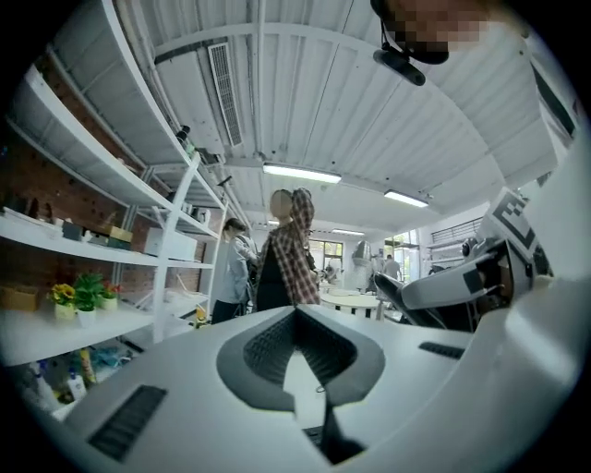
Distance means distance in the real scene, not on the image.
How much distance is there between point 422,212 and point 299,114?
4368mm

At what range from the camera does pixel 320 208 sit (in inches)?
158.83

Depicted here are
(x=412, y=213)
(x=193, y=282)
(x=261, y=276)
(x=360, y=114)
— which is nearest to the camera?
(x=261, y=276)

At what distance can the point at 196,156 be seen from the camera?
1.024 m

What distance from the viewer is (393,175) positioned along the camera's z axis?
88.97 inches

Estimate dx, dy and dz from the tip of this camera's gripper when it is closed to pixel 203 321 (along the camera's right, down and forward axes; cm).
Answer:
(-109.1, 94.2, 124.5)

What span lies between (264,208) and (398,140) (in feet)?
12.375

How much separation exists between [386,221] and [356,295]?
3.538m

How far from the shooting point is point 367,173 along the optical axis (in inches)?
93.20

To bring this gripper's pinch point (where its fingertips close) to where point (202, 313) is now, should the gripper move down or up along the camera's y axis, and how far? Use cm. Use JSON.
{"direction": "down", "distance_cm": 109.1}

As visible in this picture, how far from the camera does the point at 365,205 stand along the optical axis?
3576 mm

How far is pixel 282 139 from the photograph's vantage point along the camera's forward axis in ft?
6.053

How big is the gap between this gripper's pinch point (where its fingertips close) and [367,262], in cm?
32.8

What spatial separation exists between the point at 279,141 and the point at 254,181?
4.222ft

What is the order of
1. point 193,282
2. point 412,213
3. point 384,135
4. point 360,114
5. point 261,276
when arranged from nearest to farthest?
point 261,276
point 360,114
point 384,135
point 193,282
point 412,213

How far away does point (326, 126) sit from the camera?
1.566 metres

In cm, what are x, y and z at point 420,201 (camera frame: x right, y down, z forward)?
(267.5, -76.7, 231.0)

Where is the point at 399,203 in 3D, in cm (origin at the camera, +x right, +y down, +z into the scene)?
(282.5, -92.4, 317.9)

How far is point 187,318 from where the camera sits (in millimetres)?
1956

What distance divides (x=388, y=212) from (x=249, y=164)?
12.991 feet

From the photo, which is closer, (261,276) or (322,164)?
(261,276)

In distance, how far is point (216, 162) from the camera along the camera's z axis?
1910mm

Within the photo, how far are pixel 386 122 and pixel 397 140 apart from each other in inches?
15.69

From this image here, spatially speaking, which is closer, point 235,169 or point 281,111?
point 281,111

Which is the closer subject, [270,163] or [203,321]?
[203,321]

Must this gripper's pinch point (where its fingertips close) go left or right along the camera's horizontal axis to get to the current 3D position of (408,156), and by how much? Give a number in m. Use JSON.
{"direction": "right", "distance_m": 1.904}

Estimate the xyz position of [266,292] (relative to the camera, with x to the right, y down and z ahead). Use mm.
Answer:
(-164, 322, 787)
